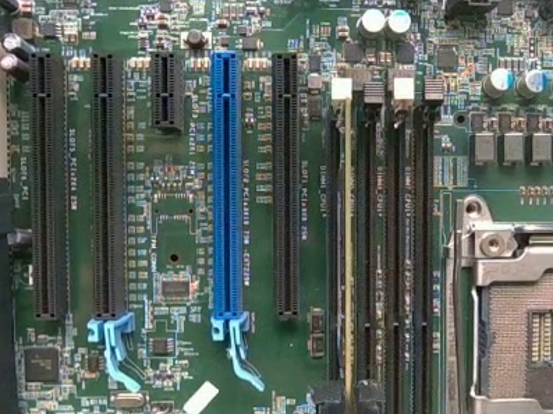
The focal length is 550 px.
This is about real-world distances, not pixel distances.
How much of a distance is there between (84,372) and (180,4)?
0.445ft

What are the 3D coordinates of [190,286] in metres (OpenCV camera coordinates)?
(-0.031, 0.029, 0.199)

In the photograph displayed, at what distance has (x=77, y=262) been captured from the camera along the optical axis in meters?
0.200

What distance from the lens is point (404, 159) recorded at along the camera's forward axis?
19.5 centimetres

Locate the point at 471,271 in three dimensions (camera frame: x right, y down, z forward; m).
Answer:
(0.071, 0.023, 0.195)

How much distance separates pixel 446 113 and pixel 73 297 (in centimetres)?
15.0

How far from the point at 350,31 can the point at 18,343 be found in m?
0.163

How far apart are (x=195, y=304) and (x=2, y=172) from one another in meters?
0.080

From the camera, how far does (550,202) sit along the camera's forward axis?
0.640 feet

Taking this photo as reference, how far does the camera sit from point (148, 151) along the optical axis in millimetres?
199

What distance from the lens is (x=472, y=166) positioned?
19.6 centimetres

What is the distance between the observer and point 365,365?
0.640 ft

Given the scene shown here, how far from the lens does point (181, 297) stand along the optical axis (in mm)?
199

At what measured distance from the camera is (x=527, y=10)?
195mm

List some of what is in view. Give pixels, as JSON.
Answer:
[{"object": "ram", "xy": [348, 237]}]
